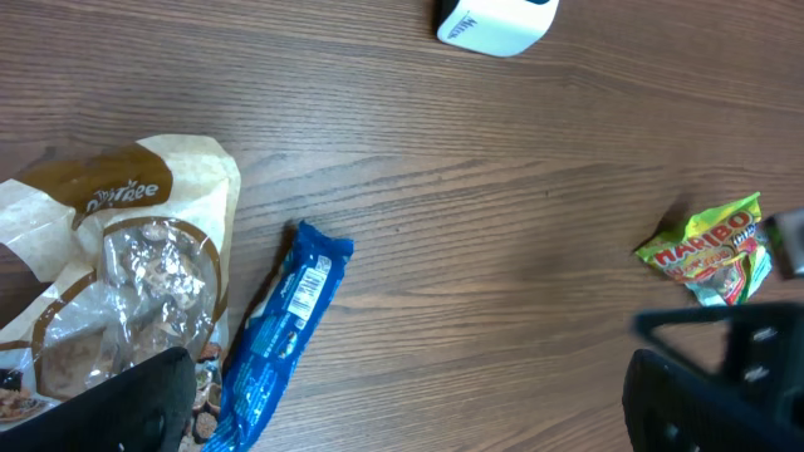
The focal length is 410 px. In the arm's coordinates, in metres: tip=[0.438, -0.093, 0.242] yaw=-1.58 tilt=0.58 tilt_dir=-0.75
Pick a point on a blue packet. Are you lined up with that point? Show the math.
Blue packet: pixel (283, 320)
Spot straight below the gripper: (274, 257)
Gap right in the image ≈ 0.001 m
Gap up in the image ≈ -0.042 m
Image right, in the arm's axes = (cos(yaw), sin(yaw)) = (cos(-1.58), sin(-1.58)) = (-0.009, -1.000)
Image up, in the arm's axes = (-sin(yaw), cos(yaw)) = (1.000, -0.009)
Move = gap right * image right + gap up * image up = 0.001 * (-0.009, -1.000) + (-0.042) * (1.000, -0.009) = (-0.042, -0.001) m
Goal = tip + move = (0.438, -0.093) + (-0.042, -0.001) = (0.396, -0.094) m
Distance to move = sqrt((-0.042)^2 + (-0.001)^2) = 0.042 m
Lined up (within 0.02 m)? 0.042 >= 0.02, so no
